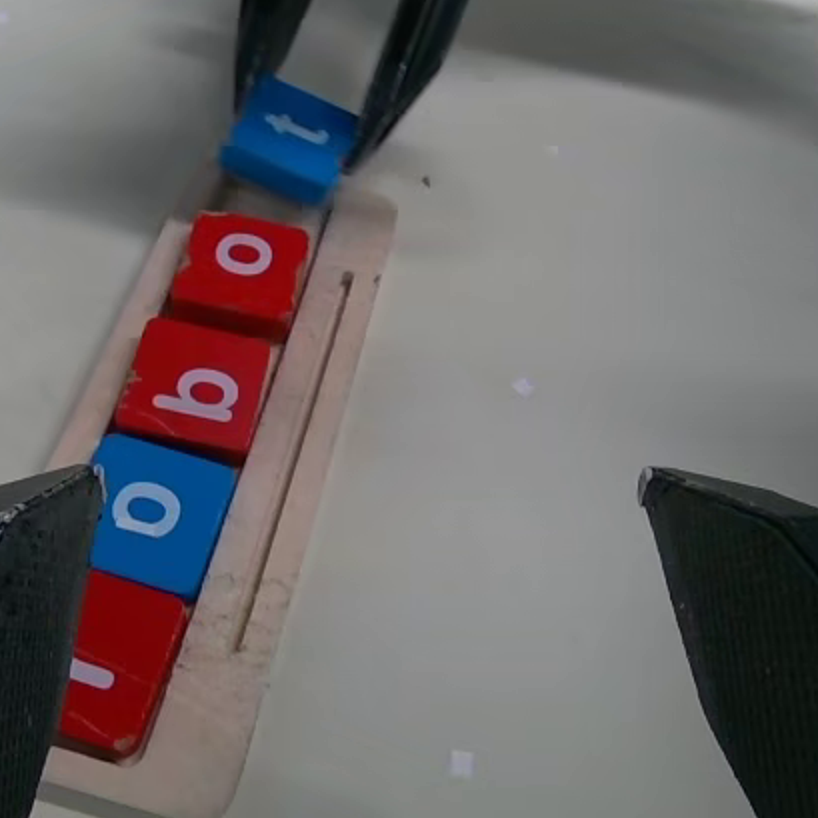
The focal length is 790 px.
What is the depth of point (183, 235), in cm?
21.0
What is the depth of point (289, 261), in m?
0.203
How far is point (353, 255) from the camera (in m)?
0.212
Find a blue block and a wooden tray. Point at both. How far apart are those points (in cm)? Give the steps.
Blue block: pixel (167, 495), depth ≈ 16.8 cm
Wooden tray: pixel (185, 775), depth ≈ 14.5 cm
Difference in the image plane ≈ 5.1 cm
Depth difference = 16.8 - 14.5 = 2.3 cm
Straight-line distance = sqrt(difference in the image plane^2 + depth difference^2) = sqrt(5.1^2 + 2.3^2) = 5.6 cm
